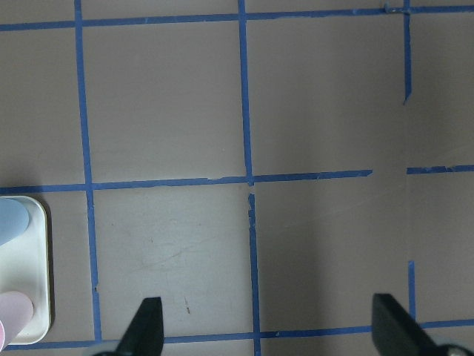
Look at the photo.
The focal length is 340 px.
<question>Is the light blue cup on the gripper's right or left side?
A. right
B. left</question>
<answer>B</answer>
<question>how far do I still have to push forward to be even with the light blue cup
A. 464 mm
B. 295 mm
C. 730 mm</question>
<answer>B</answer>
